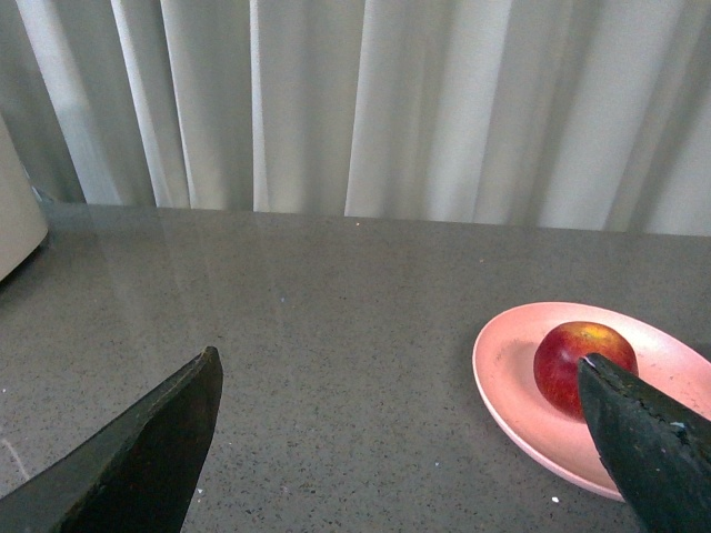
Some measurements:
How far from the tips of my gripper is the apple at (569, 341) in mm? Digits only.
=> 314
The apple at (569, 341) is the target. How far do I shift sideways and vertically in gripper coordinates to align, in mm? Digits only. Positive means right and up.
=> [169, -162]
